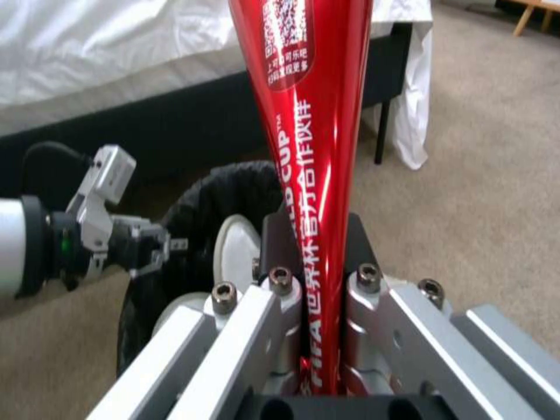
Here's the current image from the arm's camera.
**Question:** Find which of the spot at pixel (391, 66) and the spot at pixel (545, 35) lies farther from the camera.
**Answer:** spot at pixel (545, 35)

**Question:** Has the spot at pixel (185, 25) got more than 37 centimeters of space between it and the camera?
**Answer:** yes

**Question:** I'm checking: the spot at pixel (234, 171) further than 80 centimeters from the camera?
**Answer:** no

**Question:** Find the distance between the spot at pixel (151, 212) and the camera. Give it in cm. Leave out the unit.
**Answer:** 81.3

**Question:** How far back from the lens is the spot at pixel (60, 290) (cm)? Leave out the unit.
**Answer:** 72.0

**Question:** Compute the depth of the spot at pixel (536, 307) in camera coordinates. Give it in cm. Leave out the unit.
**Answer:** 64.4

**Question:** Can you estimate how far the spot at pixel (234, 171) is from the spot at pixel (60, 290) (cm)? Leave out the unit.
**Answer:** 64.1

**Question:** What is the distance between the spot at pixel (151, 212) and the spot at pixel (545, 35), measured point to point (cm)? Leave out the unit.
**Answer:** 224.5

